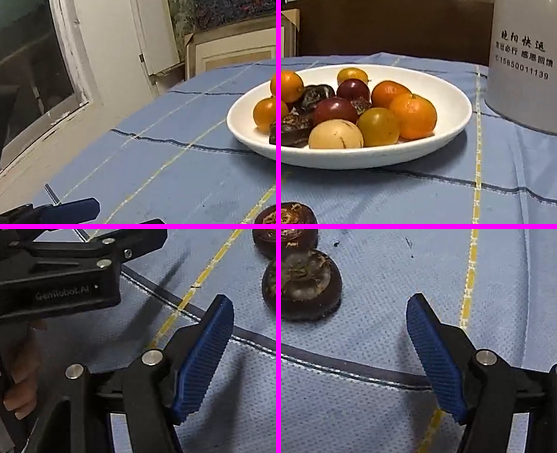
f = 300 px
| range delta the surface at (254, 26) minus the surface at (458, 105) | 83.6 cm |
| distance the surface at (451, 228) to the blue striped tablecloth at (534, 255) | 6.3 cm |
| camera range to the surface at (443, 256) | 15.7 cm |
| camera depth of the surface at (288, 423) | 11.2 cm |
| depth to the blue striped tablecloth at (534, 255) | 13.5 cm |
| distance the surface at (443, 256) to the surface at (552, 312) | 8.0 cm |
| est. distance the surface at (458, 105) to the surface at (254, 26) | 116.3 cm |
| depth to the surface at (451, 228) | 17.1 cm |
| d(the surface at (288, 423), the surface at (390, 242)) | 12.2 cm |
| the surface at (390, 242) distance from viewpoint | 17.6 cm |
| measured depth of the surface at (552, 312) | 10.6 cm |
